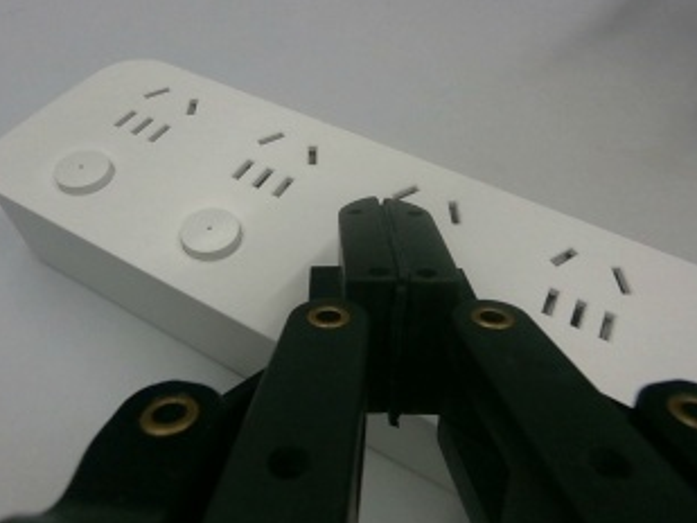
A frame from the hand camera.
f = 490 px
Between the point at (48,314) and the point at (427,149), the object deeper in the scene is the point at (427,149).
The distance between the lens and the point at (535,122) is 19.5 cm.
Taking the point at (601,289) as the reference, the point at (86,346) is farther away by 2.1 cm.
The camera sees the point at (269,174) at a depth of 13.2 cm.
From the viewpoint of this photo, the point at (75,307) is 13.9 cm away.
